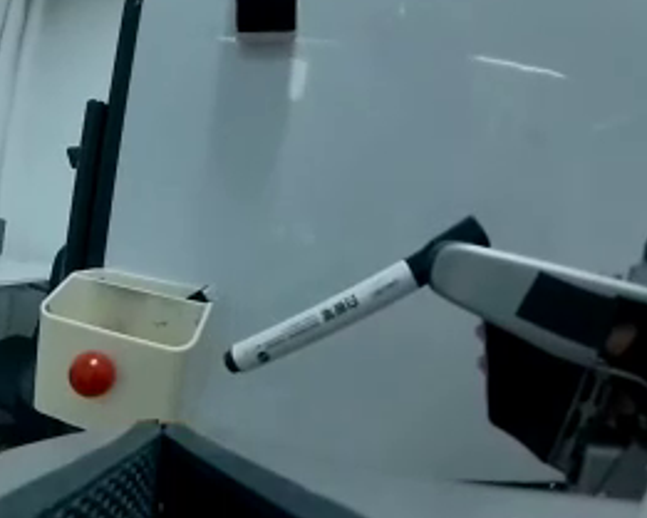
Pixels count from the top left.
Nearer to camera: the surface at 206,97, or the tray at pixel 125,353? -> tray at pixel 125,353
Distance of the surface at 184,110 from the lens? Report lengths in inches. -> 12.2
Guess how far the marker at pixel 323,320 is from the lens. Report lengths in inches. -> 6.8
Which is farther out, the surface at 21,78 or the surface at 254,154? -> surface at 21,78
Length of the straight line joining the marker at pixel 323,320 and the tray at pixel 125,353? Report lengths in inches. -> 5.3
Measure the straight-line distance from the surface at 184,110 to the surface at 254,154. Report lengths in inches. -> 3.1
i need the depth for the surface at 454,439
Report lengths in inches. -> 13.8
